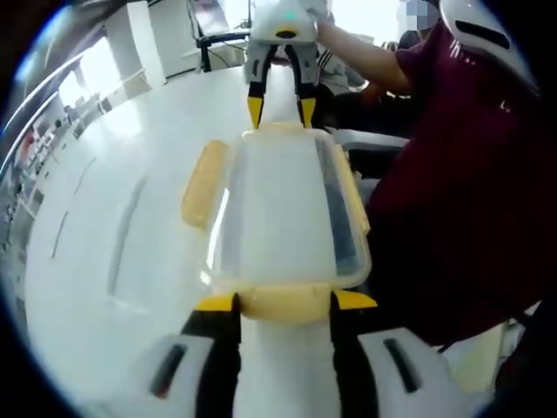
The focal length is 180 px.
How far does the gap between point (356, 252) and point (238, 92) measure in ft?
1.353

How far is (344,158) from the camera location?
18.1 cm

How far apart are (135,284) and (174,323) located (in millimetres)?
69

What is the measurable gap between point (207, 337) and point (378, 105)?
880 mm

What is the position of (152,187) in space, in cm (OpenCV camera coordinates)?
(-18.5, -2.9, 21.5)

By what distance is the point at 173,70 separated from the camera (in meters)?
3.045

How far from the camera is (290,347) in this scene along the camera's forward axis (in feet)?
0.389

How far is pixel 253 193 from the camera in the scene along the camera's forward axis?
17.4 cm

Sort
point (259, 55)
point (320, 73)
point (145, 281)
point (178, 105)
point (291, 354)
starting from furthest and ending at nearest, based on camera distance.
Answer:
point (320, 73)
point (178, 105)
point (259, 55)
point (145, 281)
point (291, 354)

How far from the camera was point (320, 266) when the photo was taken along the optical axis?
0.132 meters

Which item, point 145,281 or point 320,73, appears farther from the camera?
point 320,73

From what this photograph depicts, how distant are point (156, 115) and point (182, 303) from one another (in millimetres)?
459

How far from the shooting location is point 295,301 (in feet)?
0.337

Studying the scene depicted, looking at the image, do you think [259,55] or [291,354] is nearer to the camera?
[291,354]

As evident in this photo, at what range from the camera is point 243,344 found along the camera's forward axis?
0.120 meters

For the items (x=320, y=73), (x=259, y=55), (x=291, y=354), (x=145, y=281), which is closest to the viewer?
(x=291, y=354)

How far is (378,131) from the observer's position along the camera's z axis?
665 millimetres

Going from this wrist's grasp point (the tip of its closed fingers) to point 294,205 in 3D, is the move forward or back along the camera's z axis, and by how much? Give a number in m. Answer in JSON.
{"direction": "forward", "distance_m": 0.042}

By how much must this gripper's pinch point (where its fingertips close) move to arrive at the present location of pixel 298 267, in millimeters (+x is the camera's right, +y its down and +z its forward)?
(15, -6, 8)

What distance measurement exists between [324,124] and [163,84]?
14.084ft

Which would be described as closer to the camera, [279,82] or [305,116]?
[305,116]

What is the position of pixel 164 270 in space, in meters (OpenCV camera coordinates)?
(-0.121, 0.065, 0.155)

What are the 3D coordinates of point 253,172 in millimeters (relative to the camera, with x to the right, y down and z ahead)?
(-29, -37, 190)

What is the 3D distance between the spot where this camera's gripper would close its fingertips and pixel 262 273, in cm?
1.2

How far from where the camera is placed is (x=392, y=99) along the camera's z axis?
23.83 inches

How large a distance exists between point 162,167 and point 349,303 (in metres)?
0.291

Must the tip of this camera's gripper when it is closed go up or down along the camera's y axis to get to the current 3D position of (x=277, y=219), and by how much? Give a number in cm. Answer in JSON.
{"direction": "up", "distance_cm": 4.0}
